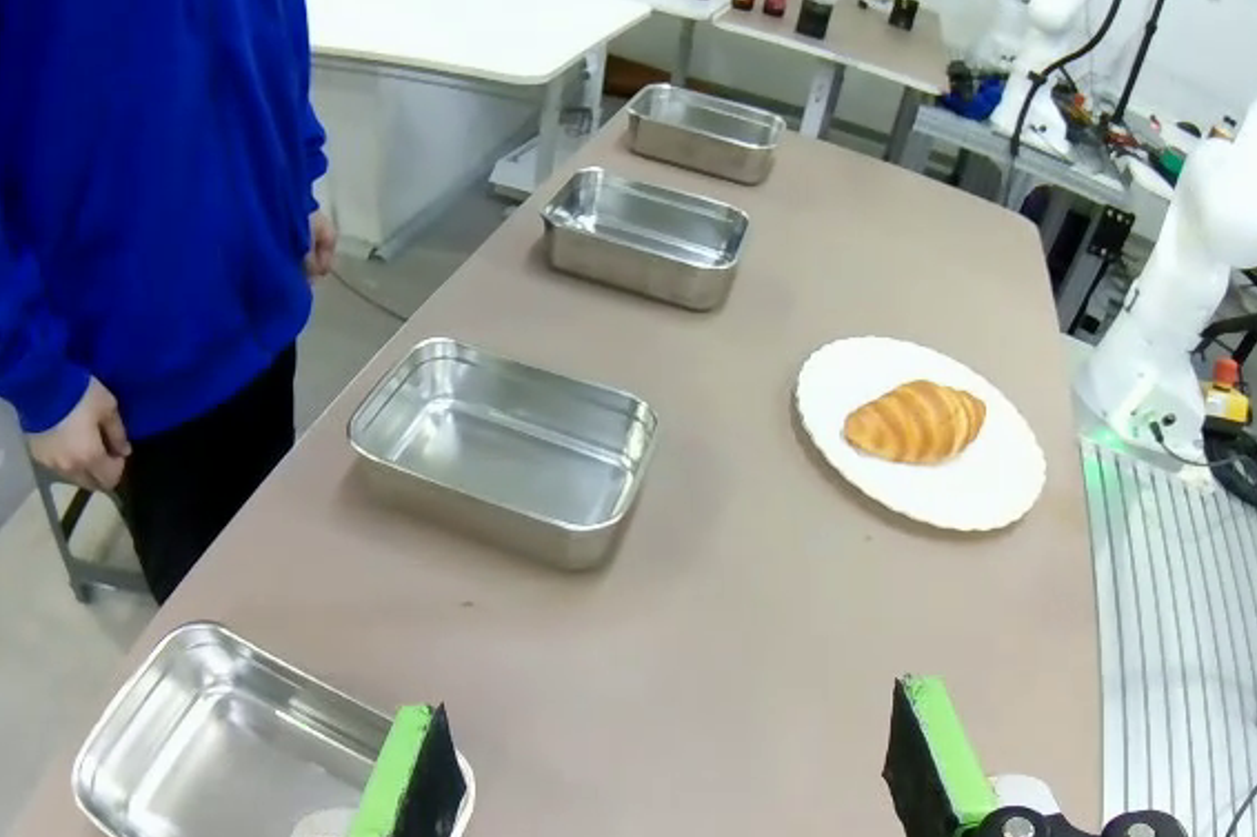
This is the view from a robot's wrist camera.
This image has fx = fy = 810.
Any idea which is longer in real life, the croissant or the container near (516, 456)?
Answer: The container
Getting the croissant to the container near (516, 456) means moving it which way on screen, right or left?
Answer: Left
right or left: where does the white plate near (987, 489) have to go to get to the container near (516, 456)?
Answer: Left
